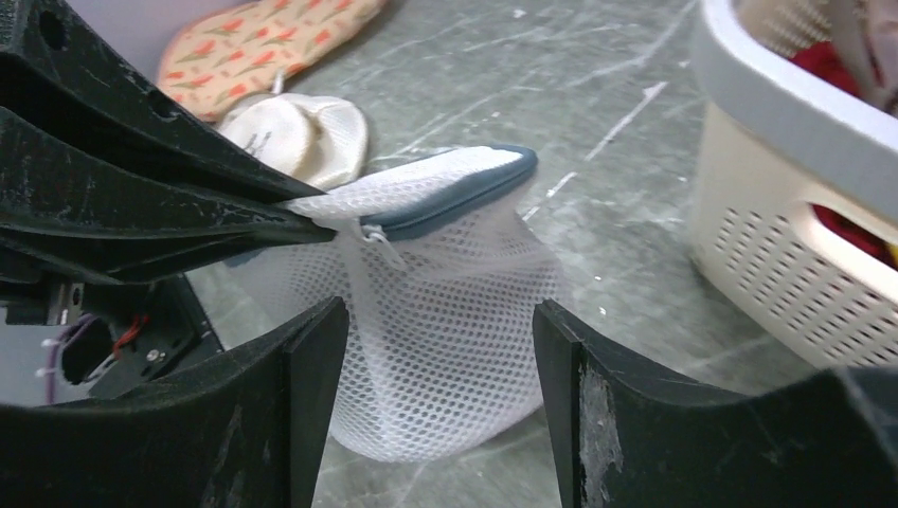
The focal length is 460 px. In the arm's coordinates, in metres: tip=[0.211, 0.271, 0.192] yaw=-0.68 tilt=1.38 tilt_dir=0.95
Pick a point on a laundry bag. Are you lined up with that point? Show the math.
Laundry bag: at (441, 270)
Where the gripper would land if lowered vertically: (490, 363)
Offset right in the picture ~ -0.011 m
Offset up in the picture ~ 0.031 m
Picture right, in the arm's axes = (cos(yaw), sin(yaw)) = (cos(-0.68), sin(-0.68)) = (0.778, -0.629)
Picture up, in the arm's axes = (-sin(yaw), cos(yaw)) = (0.629, 0.778)
Move = offset right * picture right + offset up * picture up = -0.011 * (0.778, -0.629) + 0.031 * (0.629, 0.778) = (0.011, 0.031) m
New position = tip + move = (0.211, 0.271) + (0.011, 0.031) = (0.222, 0.302) m
Distance to move = sqrt(0.011**2 + 0.031**2) = 0.033 m
Lined up (within 0.02 m)? 0.033 >= 0.02, so no
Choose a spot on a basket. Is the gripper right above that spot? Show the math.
Basket: at (800, 145)
Where the gripper would land if lowered vertically: (490, 363)
Offset right in the picture ~ 0.117 m
Offset up in the picture ~ 0.042 m
Picture right, in the arm's axes = (cos(yaw), sin(yaw)) = (cos(-0.68), sin(-0.68)) = (0.778, -0.629)
Picture up, in the arm's axes = (-sin(yaw), cos(yaw)) = (0.629, 0.778)
Move = offset right * picture right + offset up * picture up = 0.117 * (0.778, -0.629) + 0.042 * (0.629, 0.778) = (0.117, -0.041) m
New position = tip + move = (0.211, 0.271) + (0.117, -0.041) = (0.328, 0.230) m
Distance to move = sqrt(0.117**2 + (-0.041)**2) = 0.124 m
Lined up (within 0.02 m)? 0.124 >= 0.02, so no
